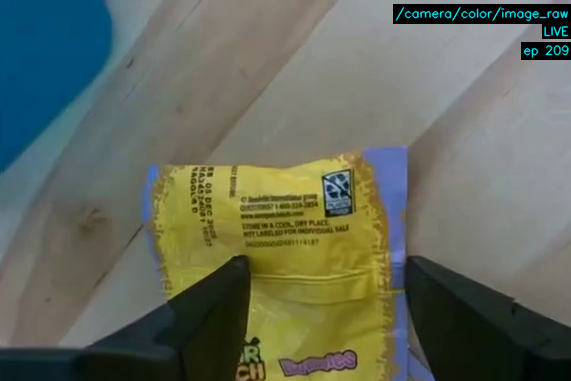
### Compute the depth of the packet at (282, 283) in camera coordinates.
about 11.6 centimetres

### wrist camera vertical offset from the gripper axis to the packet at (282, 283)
down: 0.7 centimetres

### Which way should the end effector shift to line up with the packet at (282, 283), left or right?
left

